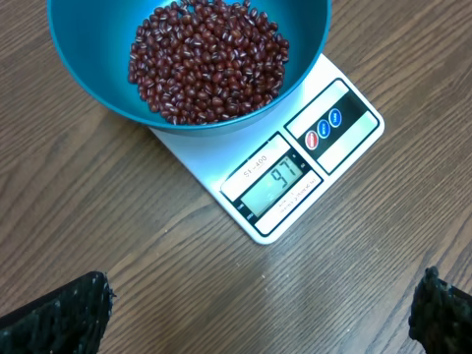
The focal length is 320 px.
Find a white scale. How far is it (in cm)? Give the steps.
Pixel: (266, 167)
Edges: (208, 190), (339, 69)
Size in pixels = √((339 − 208)² + (190 − 69)²) = 178 px
Real size ≈ 15.1 cm
Distance from the camera = focal length × real size ÷ size in pixels = 320 × 15.1 ÷ 178 = 27.1 cm
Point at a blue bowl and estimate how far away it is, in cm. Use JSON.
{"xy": [93, 25], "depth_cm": 21.4}
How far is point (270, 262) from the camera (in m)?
0.261
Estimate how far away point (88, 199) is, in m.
0.261
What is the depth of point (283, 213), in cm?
25.5
